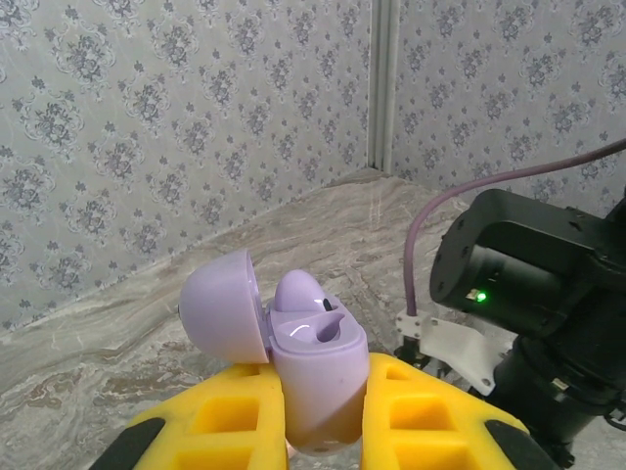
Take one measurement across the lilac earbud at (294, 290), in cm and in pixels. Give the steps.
Real size ≈ 1.2 cm
Edge pixels: (276, 290), (322, 290)
Apparent size = 322 - 276 = 46 px
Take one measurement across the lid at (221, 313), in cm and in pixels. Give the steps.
Real size ≈ 2.1 cm
Edge pixels: (210, 263), (232, 361)
Apparent size = sqrt((232 - 210)^2 + (361 - 263)^2) = 100 px
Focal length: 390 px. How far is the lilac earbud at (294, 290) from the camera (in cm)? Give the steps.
Distance = focal length * real size / apparent size = 390 * 1.2 / 46 = 10.2 cm
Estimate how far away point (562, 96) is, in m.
0.60
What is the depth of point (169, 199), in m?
0.60
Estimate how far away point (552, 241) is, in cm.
18.4
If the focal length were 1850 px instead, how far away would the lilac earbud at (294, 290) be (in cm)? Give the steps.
Distance = focal length * real size / apparent size = 1850 * 1.2 / 46 = 48.3 cm
